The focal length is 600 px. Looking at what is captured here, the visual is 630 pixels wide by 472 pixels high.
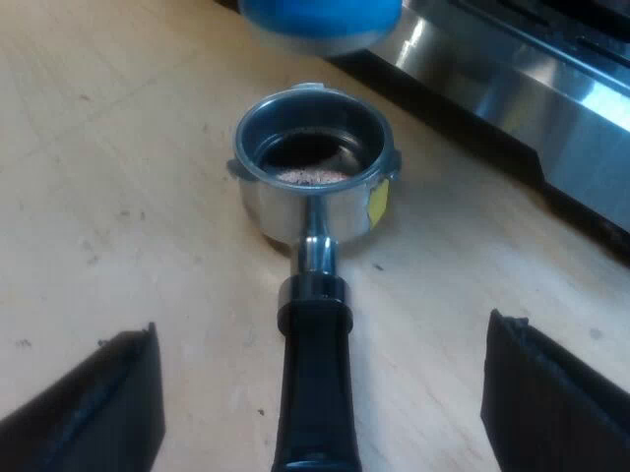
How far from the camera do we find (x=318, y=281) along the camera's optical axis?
8.14 inches

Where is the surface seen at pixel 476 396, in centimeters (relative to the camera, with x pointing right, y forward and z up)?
(5.3, 21.0, -5.2)

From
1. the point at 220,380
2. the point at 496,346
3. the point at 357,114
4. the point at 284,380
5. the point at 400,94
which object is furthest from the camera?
the point at 400,94

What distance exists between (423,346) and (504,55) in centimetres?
12.0

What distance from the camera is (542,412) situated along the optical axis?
92 millimetres

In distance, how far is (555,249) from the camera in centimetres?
25.0

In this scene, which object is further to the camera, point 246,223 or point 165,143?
point 165,143

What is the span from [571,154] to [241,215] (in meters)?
0.134

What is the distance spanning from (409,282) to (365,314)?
0.077ft

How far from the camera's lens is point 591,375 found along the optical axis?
0.286 ft

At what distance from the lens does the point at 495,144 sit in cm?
28.5

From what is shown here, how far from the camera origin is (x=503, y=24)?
9.67 inches

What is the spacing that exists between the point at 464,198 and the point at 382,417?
108 mm

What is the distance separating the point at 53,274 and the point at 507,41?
0.651 feet

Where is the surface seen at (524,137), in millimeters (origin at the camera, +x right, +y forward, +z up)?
(82, 247, 45)

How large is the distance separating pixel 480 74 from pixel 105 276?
169 mm

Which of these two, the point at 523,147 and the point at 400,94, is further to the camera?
the point at 400,94

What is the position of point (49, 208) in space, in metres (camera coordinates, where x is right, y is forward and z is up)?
(-0.111, 0.247, 0.015)

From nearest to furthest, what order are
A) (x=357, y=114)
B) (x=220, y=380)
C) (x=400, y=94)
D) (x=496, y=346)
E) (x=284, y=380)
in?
(x=496, y=346)
(x=284, y=380)
(x=220, y=380)
(x=357, y=114)
(x=400, y=94)

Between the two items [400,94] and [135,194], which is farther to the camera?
[400,94]

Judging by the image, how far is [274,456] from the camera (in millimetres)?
174

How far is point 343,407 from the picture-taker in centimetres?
17.9

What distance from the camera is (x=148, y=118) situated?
0.282m
